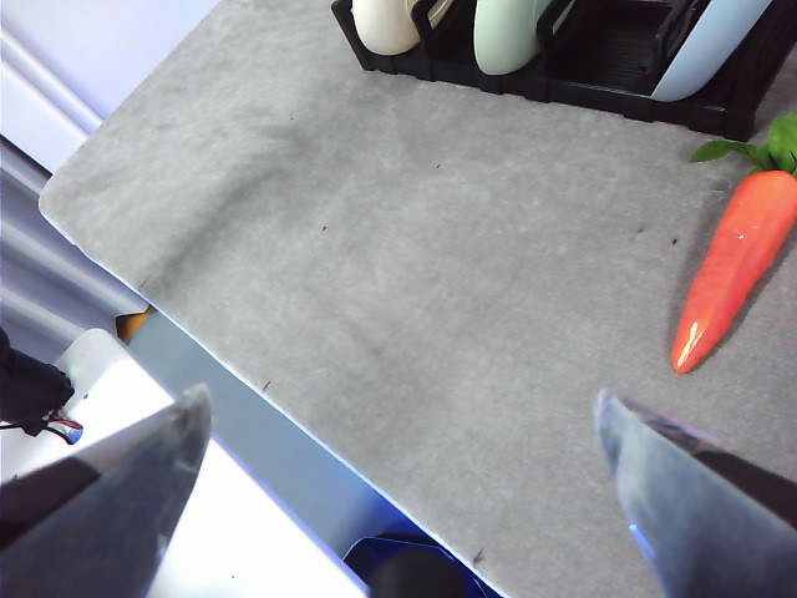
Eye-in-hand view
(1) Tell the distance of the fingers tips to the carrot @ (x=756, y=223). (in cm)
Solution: approximately 30.2 cm
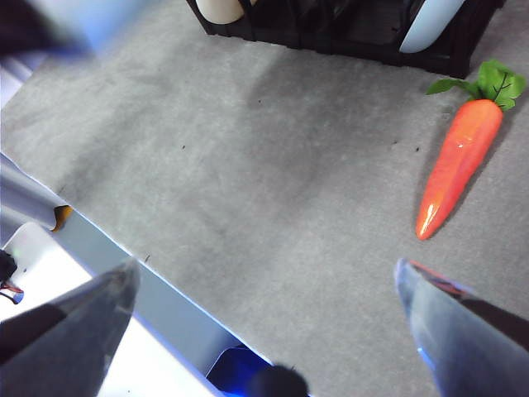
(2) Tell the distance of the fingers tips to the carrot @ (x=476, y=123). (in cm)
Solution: approximately 28.6 cm
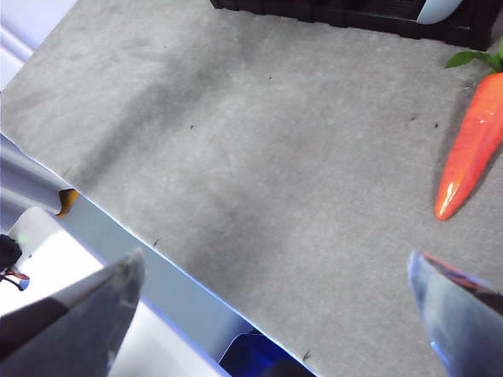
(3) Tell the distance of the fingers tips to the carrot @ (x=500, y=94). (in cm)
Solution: approximately 28.9 cm
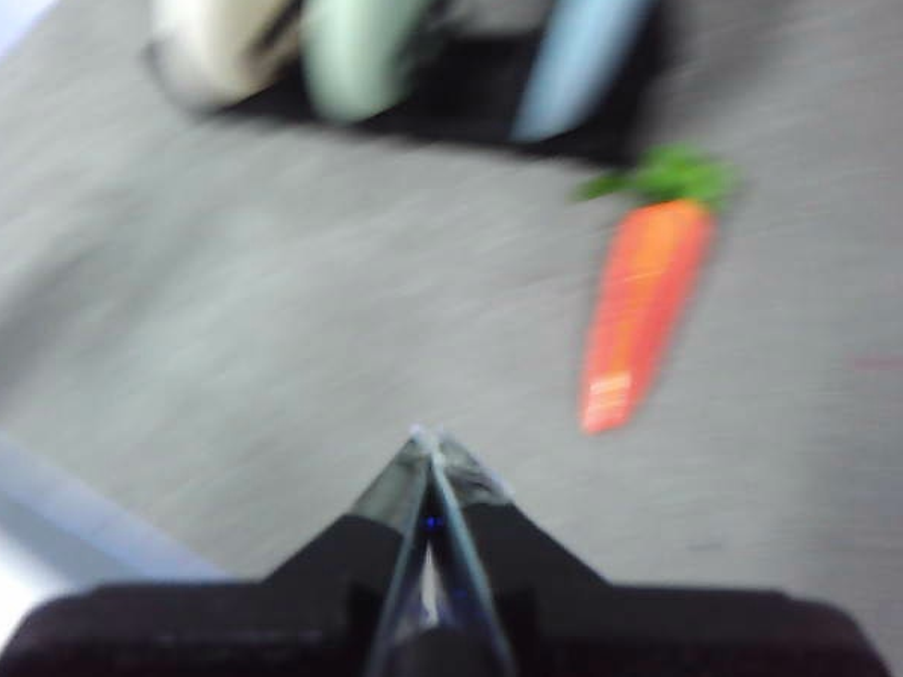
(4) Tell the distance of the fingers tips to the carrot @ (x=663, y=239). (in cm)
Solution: approximately 28.9 cm
